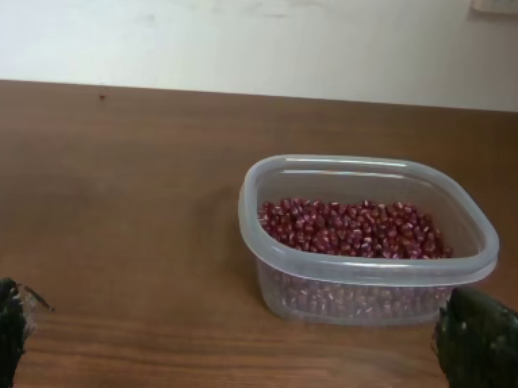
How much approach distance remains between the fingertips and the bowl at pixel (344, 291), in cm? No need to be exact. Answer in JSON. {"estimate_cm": 13}
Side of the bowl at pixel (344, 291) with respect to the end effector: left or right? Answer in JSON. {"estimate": "right"}
